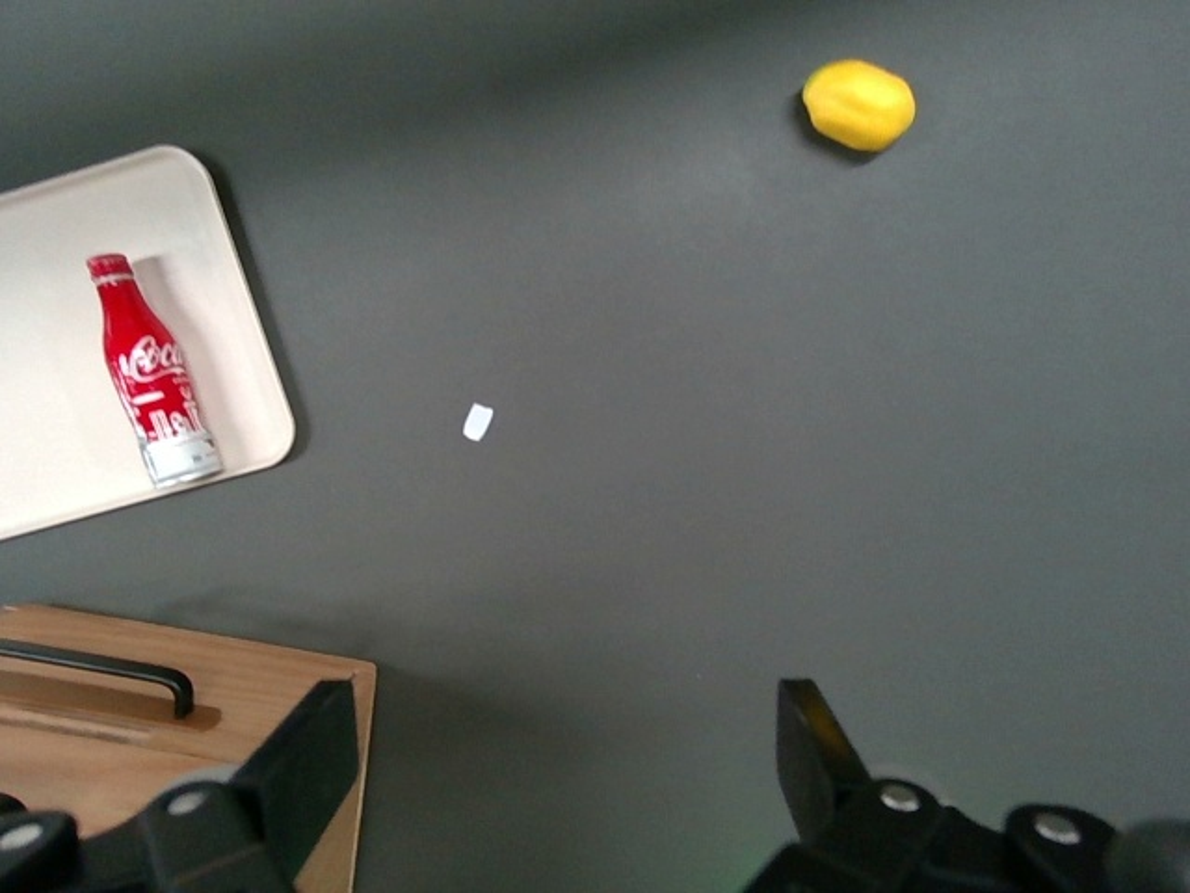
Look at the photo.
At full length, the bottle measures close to 18.7 cm.
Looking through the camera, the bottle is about 55.9 cm away.
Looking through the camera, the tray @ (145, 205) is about 58.4 cm away.
